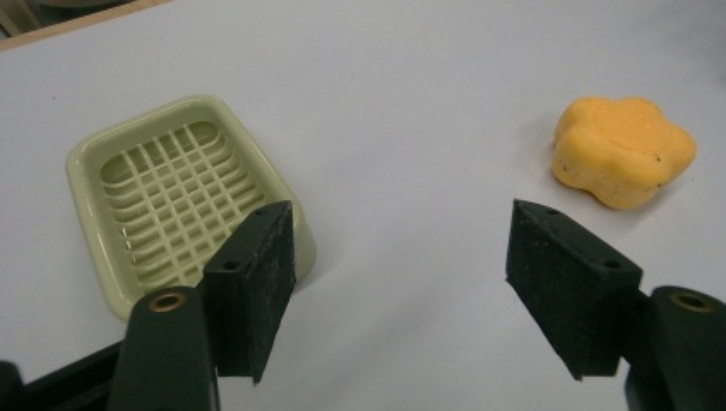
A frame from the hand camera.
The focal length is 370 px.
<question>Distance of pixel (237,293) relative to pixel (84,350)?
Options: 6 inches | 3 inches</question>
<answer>6 inches</answer>
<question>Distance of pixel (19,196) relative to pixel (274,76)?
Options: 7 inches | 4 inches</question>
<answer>7 inches</answer>
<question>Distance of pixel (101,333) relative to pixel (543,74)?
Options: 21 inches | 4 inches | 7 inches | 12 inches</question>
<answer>12 inches</answer>
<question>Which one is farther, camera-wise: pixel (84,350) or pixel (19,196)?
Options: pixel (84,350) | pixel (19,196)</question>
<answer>pixel (19,196)</answer>
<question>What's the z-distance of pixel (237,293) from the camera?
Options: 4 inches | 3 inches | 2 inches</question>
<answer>3 inches</answer>
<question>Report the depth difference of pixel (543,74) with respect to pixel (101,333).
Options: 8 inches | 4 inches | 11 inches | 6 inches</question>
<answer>4 inches</answer>
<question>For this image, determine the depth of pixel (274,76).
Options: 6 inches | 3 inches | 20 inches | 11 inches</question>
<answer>11 inches</answer>
